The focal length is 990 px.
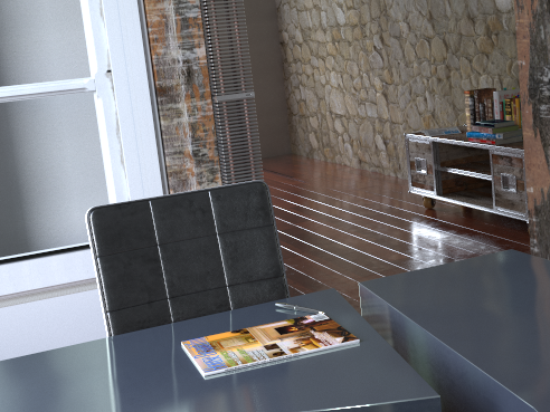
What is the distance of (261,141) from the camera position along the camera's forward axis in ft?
32.5

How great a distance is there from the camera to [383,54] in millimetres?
7732

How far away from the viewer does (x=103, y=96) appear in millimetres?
2775

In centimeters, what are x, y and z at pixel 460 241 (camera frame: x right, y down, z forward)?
(103, 20, 545)

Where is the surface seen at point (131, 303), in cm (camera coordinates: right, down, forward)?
(-32, 22, 225)

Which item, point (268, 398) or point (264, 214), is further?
point (264, 214)

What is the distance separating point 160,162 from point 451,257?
2625 mm

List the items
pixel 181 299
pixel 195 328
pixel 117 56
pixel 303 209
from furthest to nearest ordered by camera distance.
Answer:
pixel 303 209, pixel 117 56, pixel 181 299, pixel 195 328

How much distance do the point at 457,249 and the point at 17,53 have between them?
2932 mm

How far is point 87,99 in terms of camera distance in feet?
10.2

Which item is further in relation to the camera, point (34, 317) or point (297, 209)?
point (297, 209)

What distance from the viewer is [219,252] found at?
233 cm

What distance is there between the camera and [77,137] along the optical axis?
3.12m

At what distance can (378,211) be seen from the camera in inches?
259

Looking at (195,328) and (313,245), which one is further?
(313,245)

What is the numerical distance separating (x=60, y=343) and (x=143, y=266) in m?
0.69

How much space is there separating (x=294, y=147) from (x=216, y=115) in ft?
23.2

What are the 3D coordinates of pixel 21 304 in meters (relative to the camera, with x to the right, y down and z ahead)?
(-0.68, 0.27, 2.79)

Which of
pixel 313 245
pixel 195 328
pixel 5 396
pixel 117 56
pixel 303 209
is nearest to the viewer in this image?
pixel 5 396

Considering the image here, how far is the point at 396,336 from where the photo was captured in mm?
2119

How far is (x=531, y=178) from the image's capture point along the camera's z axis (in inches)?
156

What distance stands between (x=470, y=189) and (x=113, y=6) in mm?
3908

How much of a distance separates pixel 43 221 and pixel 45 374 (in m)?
1.22
